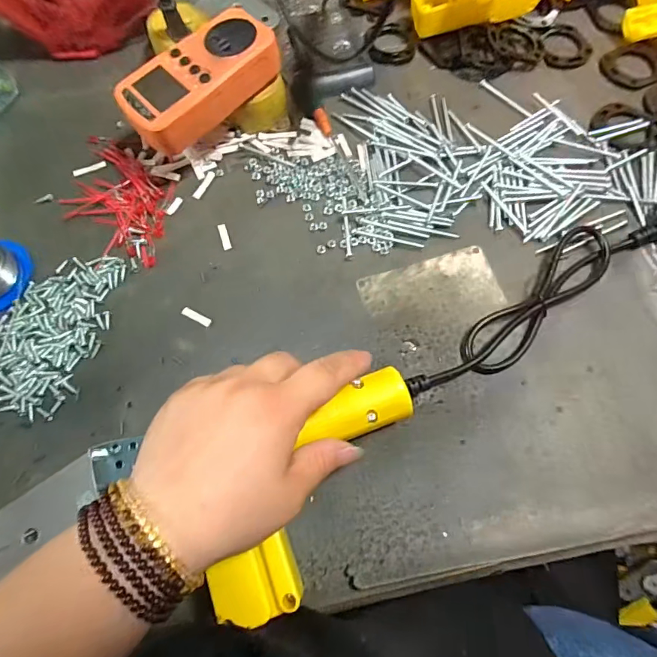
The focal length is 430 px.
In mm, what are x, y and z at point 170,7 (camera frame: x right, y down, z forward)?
(-140, -284, 361)

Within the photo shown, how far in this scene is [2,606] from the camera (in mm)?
164

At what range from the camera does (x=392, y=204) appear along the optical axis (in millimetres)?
350

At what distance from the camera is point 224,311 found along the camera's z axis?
1.060ft

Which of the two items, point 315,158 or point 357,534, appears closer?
point 357,534

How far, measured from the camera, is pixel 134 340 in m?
0.310

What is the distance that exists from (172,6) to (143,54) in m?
0.086

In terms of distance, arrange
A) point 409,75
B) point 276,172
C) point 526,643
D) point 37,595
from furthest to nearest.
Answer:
point 409,75 → point 276,172 → point 526,643 → point 37,595

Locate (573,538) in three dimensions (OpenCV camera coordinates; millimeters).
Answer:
(147, 127, 276)

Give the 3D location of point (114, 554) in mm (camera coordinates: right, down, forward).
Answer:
(-88, 92, 174)

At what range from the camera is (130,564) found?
174mm

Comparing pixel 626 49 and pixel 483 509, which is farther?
pixel 626 49

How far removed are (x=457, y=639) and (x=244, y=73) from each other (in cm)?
37.9

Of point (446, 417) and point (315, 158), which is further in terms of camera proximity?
point (315, 158)

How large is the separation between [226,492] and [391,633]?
0.100 meters

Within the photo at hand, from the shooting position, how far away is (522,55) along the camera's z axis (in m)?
0.411

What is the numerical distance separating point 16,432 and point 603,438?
39.6cm

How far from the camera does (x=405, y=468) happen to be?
287 millimetres

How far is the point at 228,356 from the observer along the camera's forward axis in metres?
0.312

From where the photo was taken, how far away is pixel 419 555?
27.2cm

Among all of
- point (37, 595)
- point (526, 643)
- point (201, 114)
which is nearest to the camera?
point (37, 595)

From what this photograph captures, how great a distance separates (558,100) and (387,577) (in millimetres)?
415

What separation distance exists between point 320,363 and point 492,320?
0.482ft
